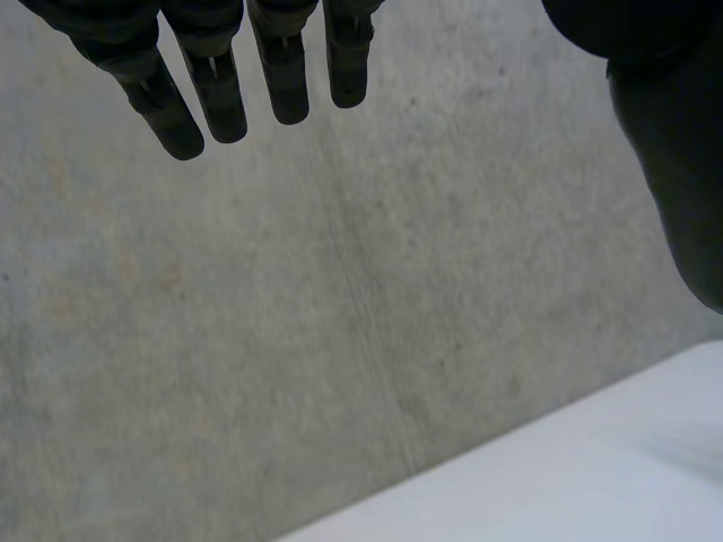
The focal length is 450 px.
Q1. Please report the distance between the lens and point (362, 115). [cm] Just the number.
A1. 70.2

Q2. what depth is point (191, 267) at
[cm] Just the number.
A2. 62.6

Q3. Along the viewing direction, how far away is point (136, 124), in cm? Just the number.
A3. 61.6

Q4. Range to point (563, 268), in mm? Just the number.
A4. 784

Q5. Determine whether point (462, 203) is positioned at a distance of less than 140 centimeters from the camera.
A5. yes

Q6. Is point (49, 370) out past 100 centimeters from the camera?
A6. no

